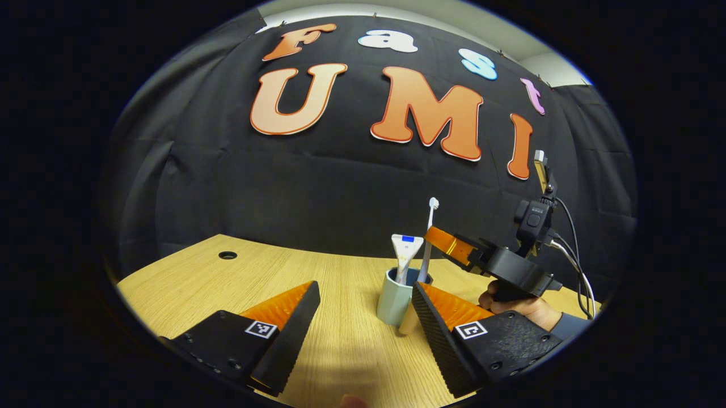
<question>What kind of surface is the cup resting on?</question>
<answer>a light wooden table</answer>
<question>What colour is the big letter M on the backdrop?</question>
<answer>The big letter M is orange.</answer>
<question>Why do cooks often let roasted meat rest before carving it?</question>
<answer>Resting helps the meat hold on to its juices when it is cut.</answer>
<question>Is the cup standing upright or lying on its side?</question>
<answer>standing upright</answer>
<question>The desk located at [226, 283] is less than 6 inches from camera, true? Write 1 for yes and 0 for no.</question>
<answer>0</answer>
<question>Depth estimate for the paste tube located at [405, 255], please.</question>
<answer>10.8 inches</answer>
